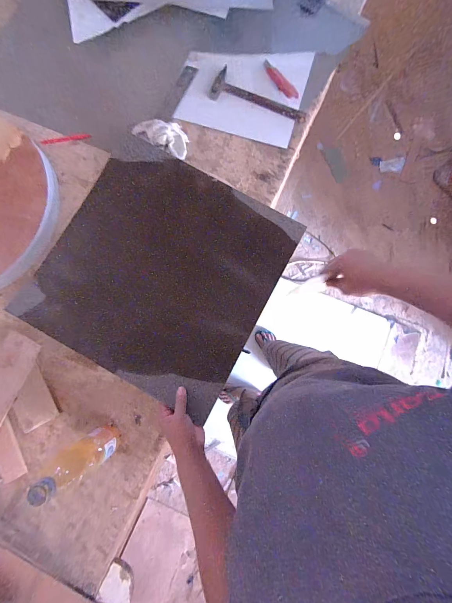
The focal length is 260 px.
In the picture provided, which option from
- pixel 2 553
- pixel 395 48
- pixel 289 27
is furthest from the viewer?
pixel 395 48

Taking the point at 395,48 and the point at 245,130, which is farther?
the point at 395,48

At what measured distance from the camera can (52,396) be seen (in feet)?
1.971

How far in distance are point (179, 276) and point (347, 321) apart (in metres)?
1.123

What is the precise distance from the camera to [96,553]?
0.574 meters

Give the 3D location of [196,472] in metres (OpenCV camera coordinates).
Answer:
(-0.055, 0.323, 0.493)

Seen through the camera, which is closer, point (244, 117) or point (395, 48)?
point (244, 117)

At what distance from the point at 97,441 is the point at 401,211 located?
5.318ft

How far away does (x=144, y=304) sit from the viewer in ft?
1.951

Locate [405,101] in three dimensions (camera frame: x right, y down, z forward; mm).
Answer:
(944, -1049, 1375)

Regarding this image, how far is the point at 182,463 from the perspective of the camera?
493mm

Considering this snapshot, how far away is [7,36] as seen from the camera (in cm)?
76.3

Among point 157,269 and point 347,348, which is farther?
point 347,348

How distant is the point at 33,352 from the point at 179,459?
40.2 cm

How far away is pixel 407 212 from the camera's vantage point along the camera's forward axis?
53.09 inches

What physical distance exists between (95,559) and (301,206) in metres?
1.616

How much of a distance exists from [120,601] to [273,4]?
151.5 centimetres

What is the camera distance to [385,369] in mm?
1374

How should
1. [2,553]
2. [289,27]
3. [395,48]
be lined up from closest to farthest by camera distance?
[2,553]
[289,27]
[395,48]

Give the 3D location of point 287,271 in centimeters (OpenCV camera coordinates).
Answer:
(35.6, -17.2, 150.3)

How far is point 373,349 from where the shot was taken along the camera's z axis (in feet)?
4.503

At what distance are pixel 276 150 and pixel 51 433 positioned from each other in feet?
2.981

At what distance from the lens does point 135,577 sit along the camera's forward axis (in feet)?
1.903
